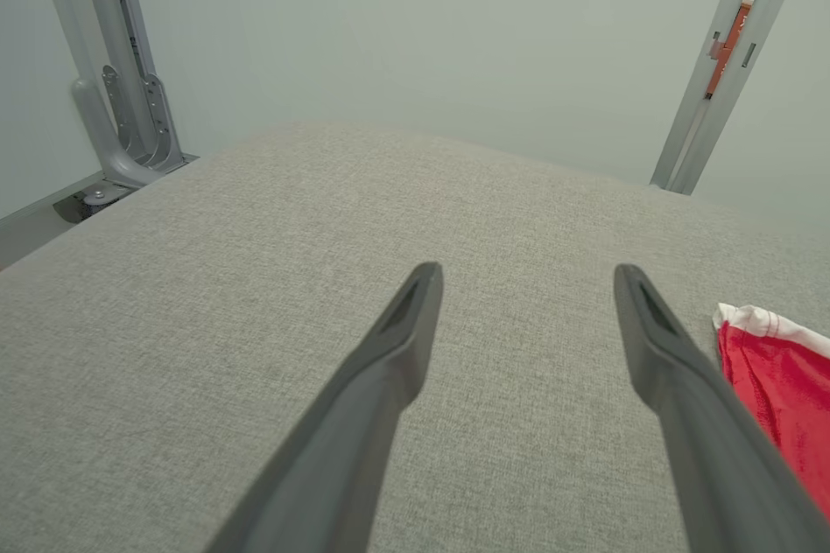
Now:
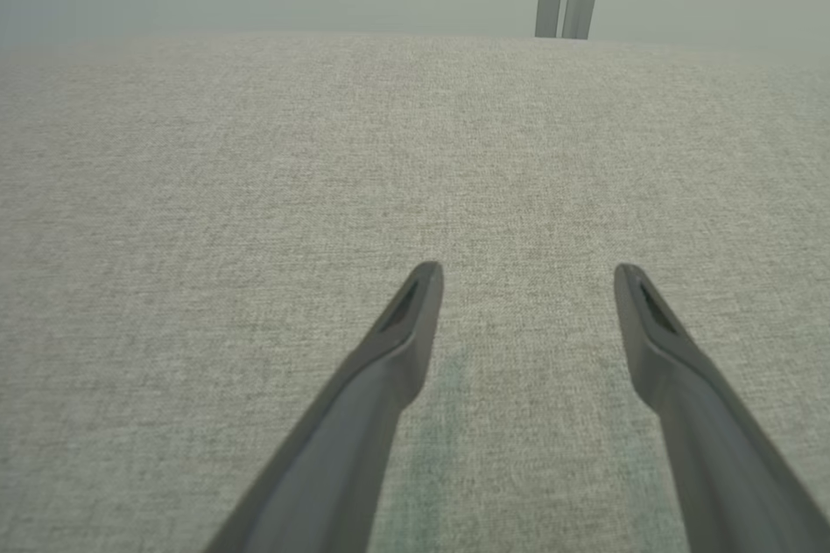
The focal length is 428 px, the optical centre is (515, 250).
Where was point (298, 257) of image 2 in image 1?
[532, 291]
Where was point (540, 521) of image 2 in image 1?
[651, 446]
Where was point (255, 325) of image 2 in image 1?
[513, 318]
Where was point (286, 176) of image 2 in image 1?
[522, 246]
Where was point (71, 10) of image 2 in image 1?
[331, 87]
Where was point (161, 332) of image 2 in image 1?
[467, 308]
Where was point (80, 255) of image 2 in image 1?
[420, 260]
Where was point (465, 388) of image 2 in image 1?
[617, 378]
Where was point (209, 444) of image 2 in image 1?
[495, 364]
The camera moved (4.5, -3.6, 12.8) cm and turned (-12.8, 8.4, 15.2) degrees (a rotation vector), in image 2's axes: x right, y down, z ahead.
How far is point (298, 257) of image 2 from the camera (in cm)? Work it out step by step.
Match in image 1: (532, 291)
Lens distortion: small
Without the rotation = (532, 291) rotated by (12.8, -8.4, -15.2) degrees = (467, 198)
Parallax in x = 467 − 298 = 169 px
Pixels from centre = 467 − 515 = -48 px
Depth = (focal length × move right − pixels from centre × move ahead) ÷ parallax = (428 × 4.5 − (-48) × 12.8) ÷ 169 = (1926 − (-614.4)) ÷ 169 = 2540.4 ÷ 169 = 15.0 cm
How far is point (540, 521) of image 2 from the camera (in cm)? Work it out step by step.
Match in image 1: (651, 446)
Lens distortion: small
Without the rotation = (651, 446) rotated by (12.8, -8.4, -15.2) degrees = (608, 306)
Parallax in y = 306 − 521 = -215 px
Pixels from centre = 306 − 250 = 56 px
Depth = (focal length × move down − pixels from centre × move ahead) ÷ parallax = (428 × (-3.6) − 56 × 12.8) ÷ (-215) = (-1540.8 − 716.8) ÷ (-215) = -2257.6 ÷ (-215) = 10.5 cm
